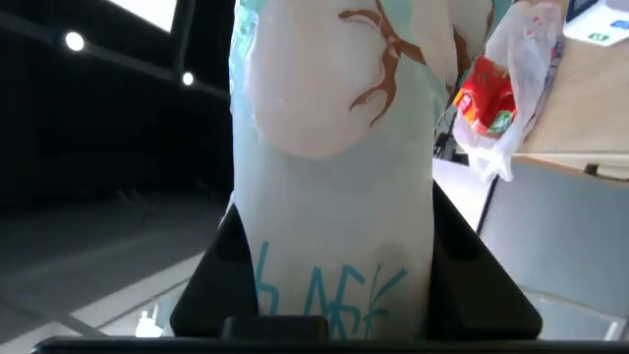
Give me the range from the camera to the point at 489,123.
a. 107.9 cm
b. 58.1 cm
b. 58.1 cm
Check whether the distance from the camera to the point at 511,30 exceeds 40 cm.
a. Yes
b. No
a. Yes
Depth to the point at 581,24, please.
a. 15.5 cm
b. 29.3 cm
b. 29.3 cm
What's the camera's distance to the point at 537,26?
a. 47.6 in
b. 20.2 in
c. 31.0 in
b. 20.2 in
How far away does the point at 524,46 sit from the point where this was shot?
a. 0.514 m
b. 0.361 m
a. 0.514 m
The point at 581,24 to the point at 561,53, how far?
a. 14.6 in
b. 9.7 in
b. 9.7 in
